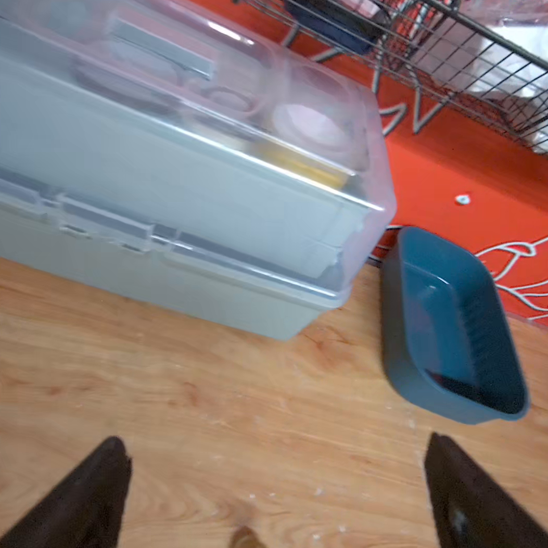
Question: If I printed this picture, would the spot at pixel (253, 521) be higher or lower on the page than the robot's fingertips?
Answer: lower

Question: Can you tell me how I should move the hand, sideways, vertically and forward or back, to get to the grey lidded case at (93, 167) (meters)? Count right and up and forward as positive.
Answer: -0.122, 0.030, 0.175

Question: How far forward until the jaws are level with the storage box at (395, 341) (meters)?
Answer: 0.261

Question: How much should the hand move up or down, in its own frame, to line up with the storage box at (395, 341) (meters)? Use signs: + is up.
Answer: -0.181

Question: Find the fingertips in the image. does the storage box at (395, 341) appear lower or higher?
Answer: higher

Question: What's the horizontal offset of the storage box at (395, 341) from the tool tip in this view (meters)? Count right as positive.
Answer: 0.144

